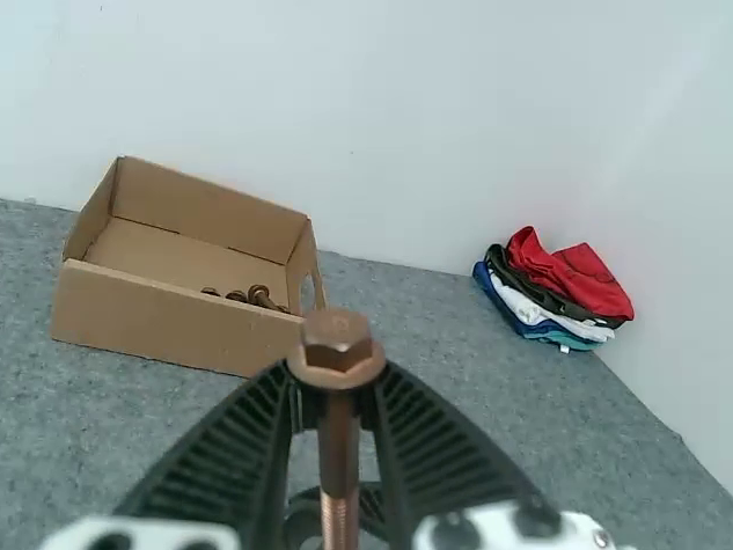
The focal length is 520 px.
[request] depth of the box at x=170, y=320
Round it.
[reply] 37 centimeters
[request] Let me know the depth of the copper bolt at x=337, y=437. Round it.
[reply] 11 centimeters
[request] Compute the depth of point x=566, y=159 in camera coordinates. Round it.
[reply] 72 centimeters
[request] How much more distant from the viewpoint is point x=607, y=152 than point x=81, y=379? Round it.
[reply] 39 centimeters
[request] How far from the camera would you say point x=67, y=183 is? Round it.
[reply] 48 centimeters
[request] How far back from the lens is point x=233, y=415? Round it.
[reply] 10 centimeters
